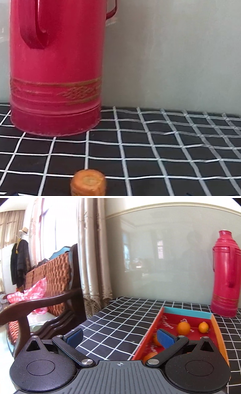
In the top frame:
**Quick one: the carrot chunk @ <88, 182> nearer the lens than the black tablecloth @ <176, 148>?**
yes

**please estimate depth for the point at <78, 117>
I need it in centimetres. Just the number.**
34.3

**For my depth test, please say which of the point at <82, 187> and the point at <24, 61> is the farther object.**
point at <24, 61>

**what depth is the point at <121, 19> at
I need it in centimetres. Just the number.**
43.7

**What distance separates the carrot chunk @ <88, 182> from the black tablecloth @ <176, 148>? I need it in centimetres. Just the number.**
16.1

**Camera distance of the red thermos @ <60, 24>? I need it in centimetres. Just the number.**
29.0

